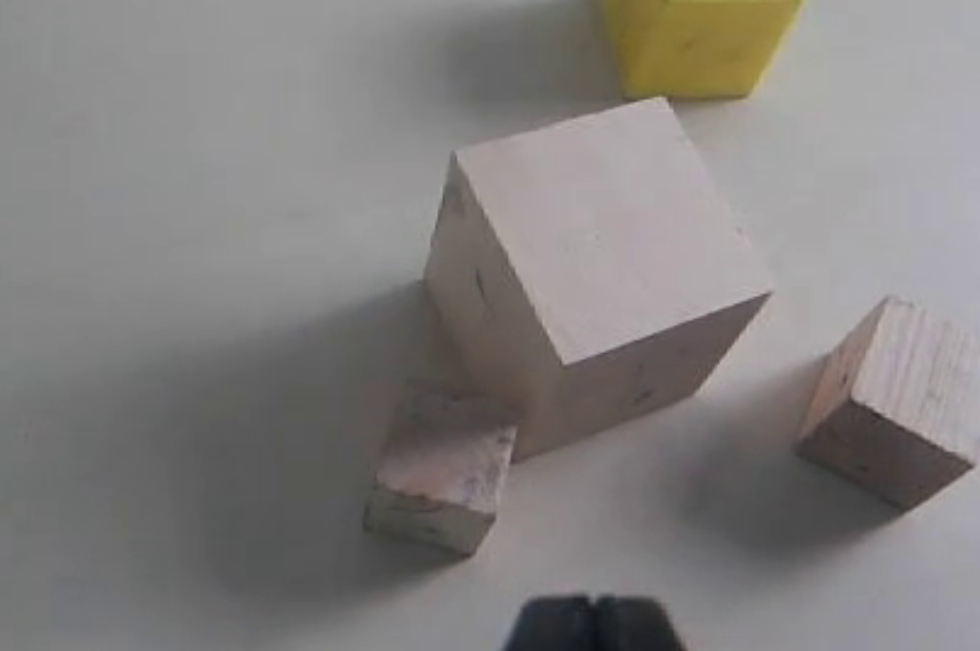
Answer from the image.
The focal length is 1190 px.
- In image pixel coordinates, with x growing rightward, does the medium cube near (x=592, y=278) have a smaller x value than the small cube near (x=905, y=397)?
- yes
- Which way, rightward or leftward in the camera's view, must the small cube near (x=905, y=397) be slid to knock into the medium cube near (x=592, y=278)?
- leftward
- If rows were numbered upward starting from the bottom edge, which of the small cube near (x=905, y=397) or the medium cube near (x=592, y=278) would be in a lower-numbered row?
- the small cube
